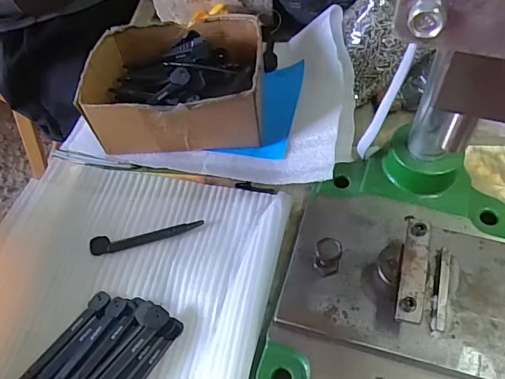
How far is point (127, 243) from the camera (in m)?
0.391
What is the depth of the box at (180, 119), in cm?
45.1
